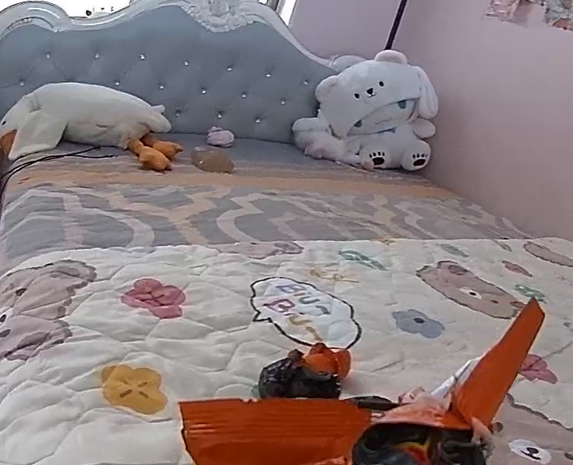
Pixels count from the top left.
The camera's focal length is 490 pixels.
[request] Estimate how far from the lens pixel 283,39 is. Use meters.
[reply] about 2.20 meters
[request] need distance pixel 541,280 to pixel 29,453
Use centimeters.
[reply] about 114 centimeters
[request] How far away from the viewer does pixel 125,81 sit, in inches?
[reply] about 74 inches
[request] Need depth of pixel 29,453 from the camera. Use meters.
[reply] about 0.31 meters
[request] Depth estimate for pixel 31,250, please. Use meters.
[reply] about 0.72 meters
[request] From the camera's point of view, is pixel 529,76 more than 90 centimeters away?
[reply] yes
